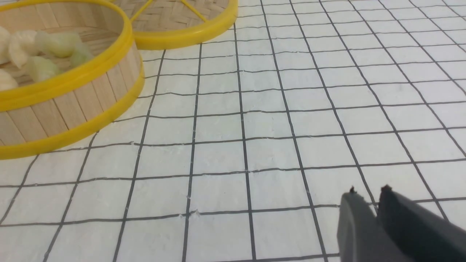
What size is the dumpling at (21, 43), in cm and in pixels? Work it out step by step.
Actual span ~ 3.9 cm
Opposite edges: (20, 30), (24, 64)
Span in pixels = sqrt((24 - 20)**2 + (64 - 30)**2) = 34 px
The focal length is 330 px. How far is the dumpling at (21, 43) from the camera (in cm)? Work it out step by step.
Depth = focal length * actual span / span in pixels = 330 * 3.9 / 34 = 37.9 cm
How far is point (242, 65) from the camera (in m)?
0.410
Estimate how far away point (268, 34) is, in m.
0.471
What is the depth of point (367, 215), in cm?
9.4
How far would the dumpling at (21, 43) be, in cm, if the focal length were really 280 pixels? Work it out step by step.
Depth = focal length * actual span / span in pixels = 280 * 3.9 / 34 = 32.1 cm
